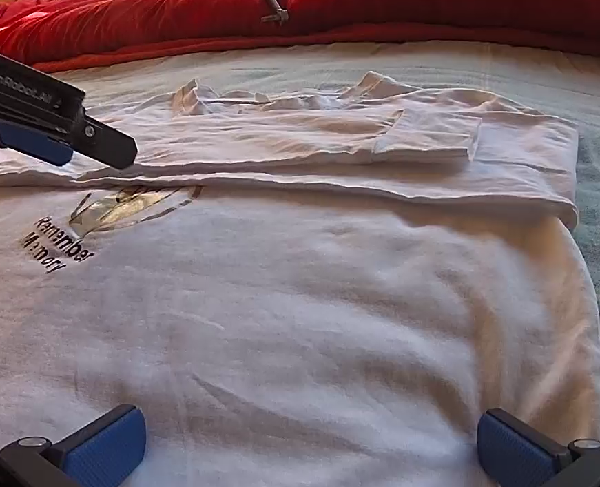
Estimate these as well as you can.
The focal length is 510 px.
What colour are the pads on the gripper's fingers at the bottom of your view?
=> The pads are blue.
How far is it from the white shirt at 262,316 over to the spot at pixel 54,36? I need it in cm. Round it. Reply in plain English.
=> ~93 centimetres
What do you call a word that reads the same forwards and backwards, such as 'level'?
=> A palindrome
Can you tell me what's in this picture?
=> A partly folded white shirt with a printed design lies on a pale cloth surface, with bunched red fabric behind it, blue-padded gripper fingers at the bottom and a black robotic part reaching in from the left.
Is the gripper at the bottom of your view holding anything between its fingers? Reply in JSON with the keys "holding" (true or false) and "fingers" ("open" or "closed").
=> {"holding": false, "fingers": "open"}
